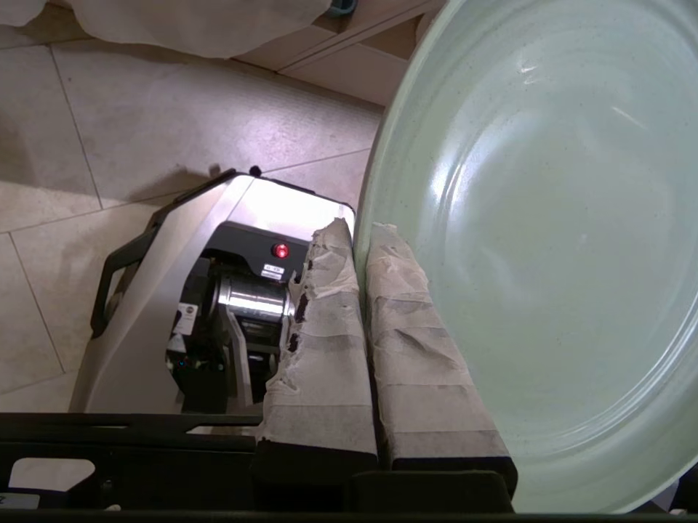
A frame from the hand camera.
- From where this photo was taken, how far away is point 276,157 (centimeters)? Roughly is fine.
= 108
- From where this photo was taken, how far away is point 576,59 (centimeters)? Roughly is fine.
= 15
- From where this photo was taken, how far away is point 163,117 (centimeters)? Roughly is fine.
= 96
- From where this photo was taken, how far away is point 595,25 (centimeters)? Roughly is fine.
= 15
- From where this photo was taken, how far away is point 595,95 (centimeters)? Roughly is fine.
= 16
- From where this photo was taken, how far away is point 436,134 (centimeters)? Roughly is fine.
= 14
- Point 579,91 — depth (centimeters)? Roughly is fine.
= 16
